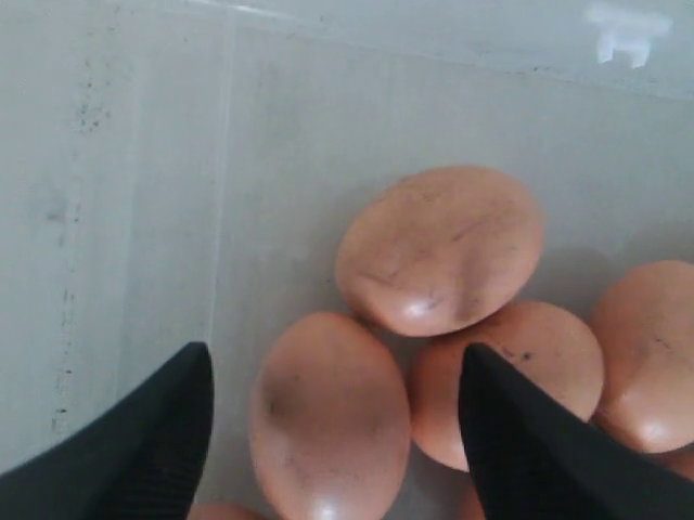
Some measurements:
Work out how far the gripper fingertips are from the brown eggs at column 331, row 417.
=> Roughly 0.9 cm
